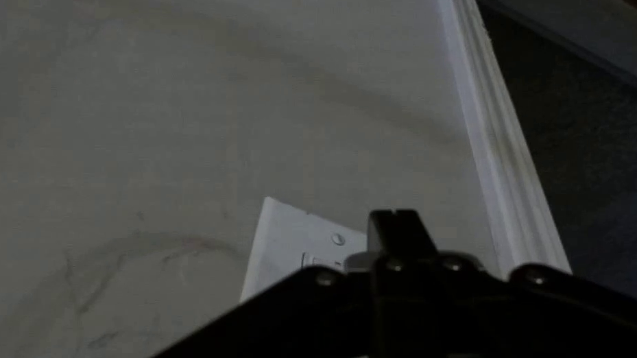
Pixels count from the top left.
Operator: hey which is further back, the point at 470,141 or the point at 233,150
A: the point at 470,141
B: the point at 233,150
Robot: A
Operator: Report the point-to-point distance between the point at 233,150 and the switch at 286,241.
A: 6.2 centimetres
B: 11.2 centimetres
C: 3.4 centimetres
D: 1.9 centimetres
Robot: A
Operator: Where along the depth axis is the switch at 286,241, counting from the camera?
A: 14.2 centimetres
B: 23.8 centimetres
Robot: B
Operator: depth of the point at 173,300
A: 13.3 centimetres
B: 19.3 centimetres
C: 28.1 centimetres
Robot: B
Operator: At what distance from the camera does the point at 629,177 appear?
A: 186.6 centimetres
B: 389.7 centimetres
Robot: A
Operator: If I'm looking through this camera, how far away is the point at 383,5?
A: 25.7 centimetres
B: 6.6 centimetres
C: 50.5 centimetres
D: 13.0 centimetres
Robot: C
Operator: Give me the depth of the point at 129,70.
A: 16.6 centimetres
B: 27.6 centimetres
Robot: B
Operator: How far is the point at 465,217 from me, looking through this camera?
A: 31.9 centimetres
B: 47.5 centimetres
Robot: A
